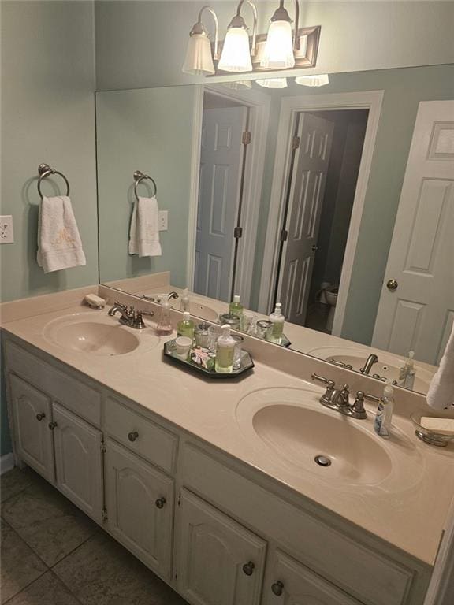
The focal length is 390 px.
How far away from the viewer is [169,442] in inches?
45.9

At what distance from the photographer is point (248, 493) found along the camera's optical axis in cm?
101

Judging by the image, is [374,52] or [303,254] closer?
[374,52]

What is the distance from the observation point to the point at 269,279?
1549mm

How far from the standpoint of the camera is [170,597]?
4.65 feet

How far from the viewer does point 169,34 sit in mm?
1564

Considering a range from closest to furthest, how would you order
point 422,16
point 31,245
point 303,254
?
point 422,16 < point 303,254 < point 31,245

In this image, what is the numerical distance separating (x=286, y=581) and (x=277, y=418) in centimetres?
43

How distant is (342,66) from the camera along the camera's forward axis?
121 centimetres

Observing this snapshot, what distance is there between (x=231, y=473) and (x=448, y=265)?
33.6 inches

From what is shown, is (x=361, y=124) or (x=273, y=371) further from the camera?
(x=273, y=371)

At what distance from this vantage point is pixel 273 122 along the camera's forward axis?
140 centimetres

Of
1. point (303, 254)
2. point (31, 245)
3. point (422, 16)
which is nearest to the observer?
point (422, 16)

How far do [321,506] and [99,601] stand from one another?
1038 millimetres

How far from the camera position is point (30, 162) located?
1.65m

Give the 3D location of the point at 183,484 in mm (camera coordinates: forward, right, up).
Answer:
(1168, -130, -538)

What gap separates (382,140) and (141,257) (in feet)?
4.02

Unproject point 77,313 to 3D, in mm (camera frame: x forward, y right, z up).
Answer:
(1903, -721, -51)

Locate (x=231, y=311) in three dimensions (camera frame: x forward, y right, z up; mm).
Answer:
(1644, 18, -38)

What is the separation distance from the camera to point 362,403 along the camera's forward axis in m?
1.21

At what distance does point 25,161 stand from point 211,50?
0.87m

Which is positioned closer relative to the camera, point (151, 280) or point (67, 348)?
point (67, 348)

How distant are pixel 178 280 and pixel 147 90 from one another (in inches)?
33.2
